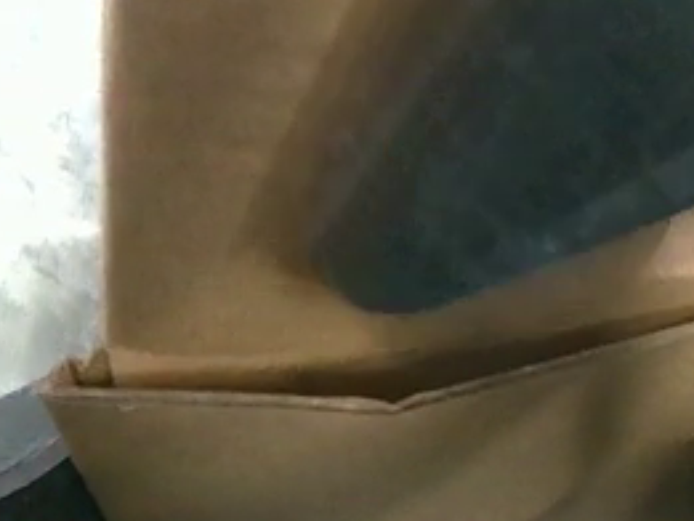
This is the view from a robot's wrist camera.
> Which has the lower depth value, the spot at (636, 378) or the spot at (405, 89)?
the spot at (405, 89)
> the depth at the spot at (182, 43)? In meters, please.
0.063 metres
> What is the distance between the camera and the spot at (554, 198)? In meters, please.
0.061 metres
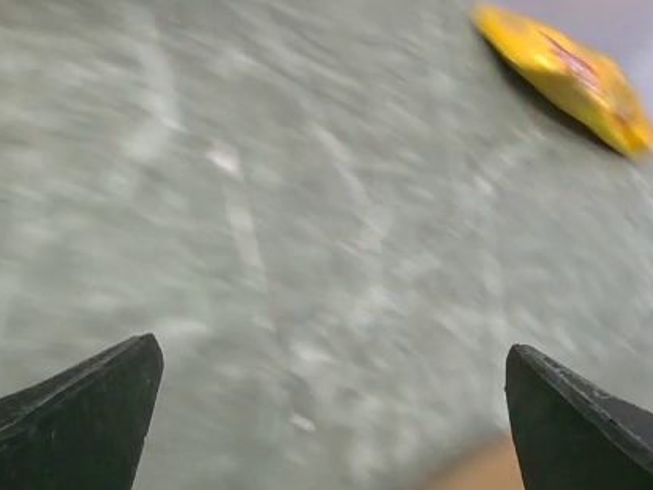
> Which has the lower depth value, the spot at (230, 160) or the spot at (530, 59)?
the spot at (230, 160)
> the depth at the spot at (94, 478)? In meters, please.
0.114 metres
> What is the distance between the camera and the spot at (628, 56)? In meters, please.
0.833 metres
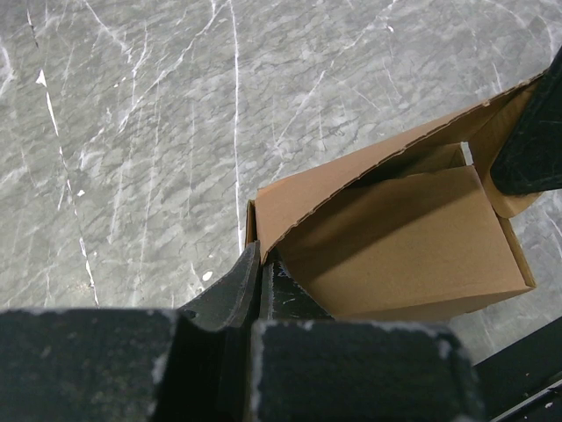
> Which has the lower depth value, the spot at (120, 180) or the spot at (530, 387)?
the spot at (530, 387)
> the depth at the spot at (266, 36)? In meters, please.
0.350 metres
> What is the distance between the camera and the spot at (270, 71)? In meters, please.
0.330 metres
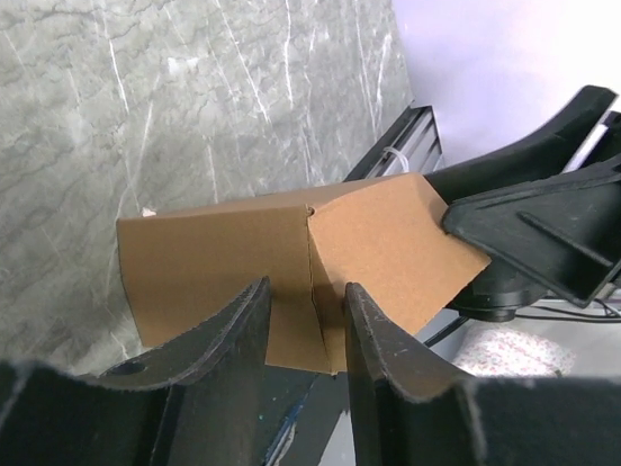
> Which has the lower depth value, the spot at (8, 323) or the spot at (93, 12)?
the spot at (8, 323)
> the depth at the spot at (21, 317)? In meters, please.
0.163 metres
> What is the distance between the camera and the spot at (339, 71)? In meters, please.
0.383 metres
